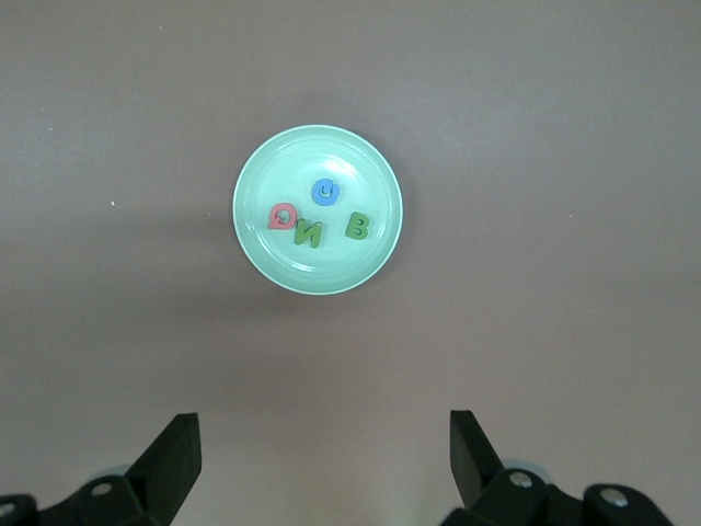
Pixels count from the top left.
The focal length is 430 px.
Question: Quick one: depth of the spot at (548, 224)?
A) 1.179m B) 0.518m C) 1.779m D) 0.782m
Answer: B)

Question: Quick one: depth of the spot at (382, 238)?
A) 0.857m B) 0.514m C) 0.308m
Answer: B)

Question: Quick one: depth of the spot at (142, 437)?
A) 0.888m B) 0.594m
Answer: B)

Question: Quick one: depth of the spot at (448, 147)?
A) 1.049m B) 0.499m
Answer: B)

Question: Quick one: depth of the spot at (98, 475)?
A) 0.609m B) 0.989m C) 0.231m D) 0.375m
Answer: A)

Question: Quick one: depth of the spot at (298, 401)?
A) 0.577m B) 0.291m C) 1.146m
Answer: A)

